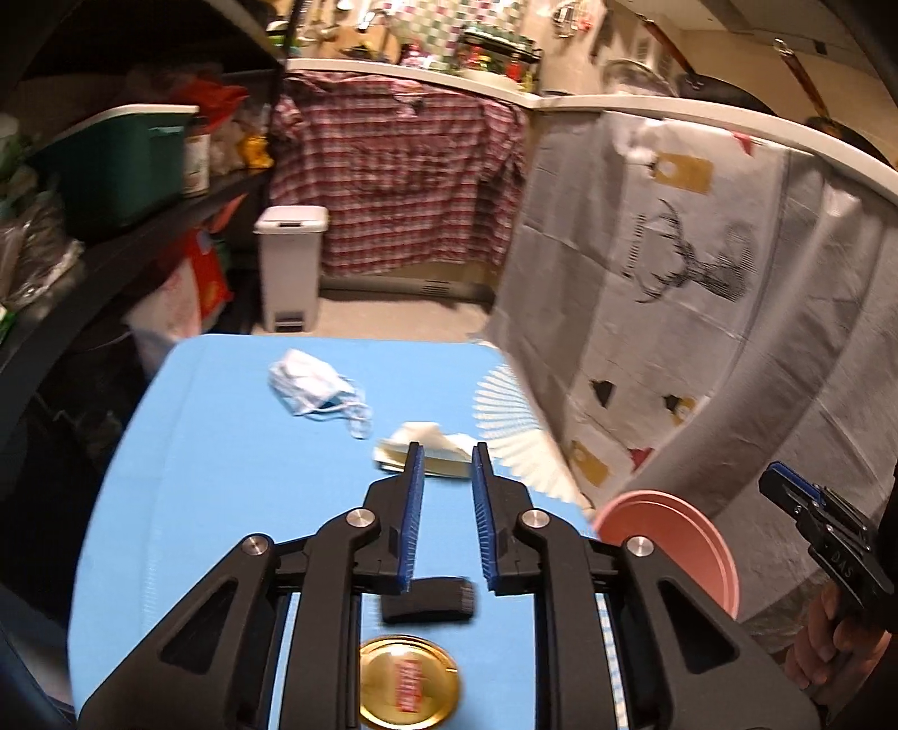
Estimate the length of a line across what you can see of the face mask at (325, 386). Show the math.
Real size ≈ 5.0 cm
Edge pixels: (313, 414), (334, 369)
Apparent size = √((334 - 313)² + (414 - 369)²) = 50 px
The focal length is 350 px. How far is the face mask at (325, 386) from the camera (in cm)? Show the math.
Depth = focal length · real size / apparent size = 350 · 5.0 / 50 = 35.0 cm
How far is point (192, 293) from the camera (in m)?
0.53
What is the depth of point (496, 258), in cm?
114.0
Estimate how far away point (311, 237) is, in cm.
80.9
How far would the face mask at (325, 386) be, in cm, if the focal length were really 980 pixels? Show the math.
Depth = focal length · real size / apparent size = 980 · 5.0 / 50 = 98.0 cm
